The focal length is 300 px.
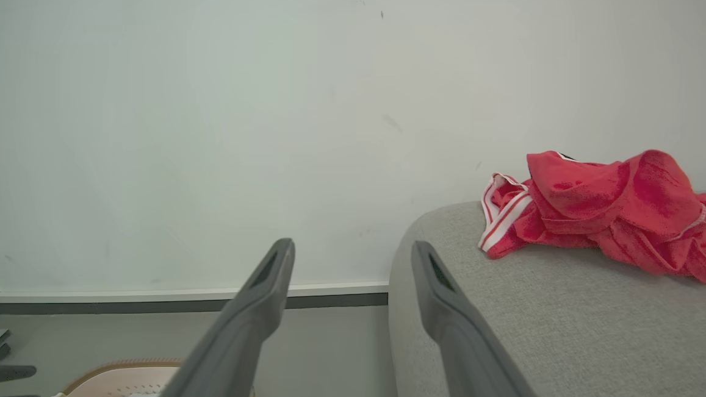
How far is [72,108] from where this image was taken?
0.518 metres

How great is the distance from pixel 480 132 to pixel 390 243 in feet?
0.912

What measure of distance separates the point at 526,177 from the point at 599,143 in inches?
5.45

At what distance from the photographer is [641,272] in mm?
251

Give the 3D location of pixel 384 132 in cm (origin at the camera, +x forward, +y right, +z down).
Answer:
(53.8, 5.5, -11.6)

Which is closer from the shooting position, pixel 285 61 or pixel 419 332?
pixel 419 332

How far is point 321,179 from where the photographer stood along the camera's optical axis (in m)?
0.576

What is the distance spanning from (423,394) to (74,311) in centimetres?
91.0

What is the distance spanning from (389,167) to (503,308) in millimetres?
354

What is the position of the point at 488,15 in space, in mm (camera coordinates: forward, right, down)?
(464, 203, -275)

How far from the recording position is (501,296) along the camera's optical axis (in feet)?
0.879

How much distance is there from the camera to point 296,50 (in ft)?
1.595

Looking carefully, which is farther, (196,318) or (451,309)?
(196,318)

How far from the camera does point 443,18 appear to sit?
46.7 cm

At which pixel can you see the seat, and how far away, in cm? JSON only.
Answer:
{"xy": [545, 333], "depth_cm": 22.2}

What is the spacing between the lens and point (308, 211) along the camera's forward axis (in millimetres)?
605

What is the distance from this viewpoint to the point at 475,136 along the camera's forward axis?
54.0cm

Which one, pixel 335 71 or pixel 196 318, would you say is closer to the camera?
pixel 335 71
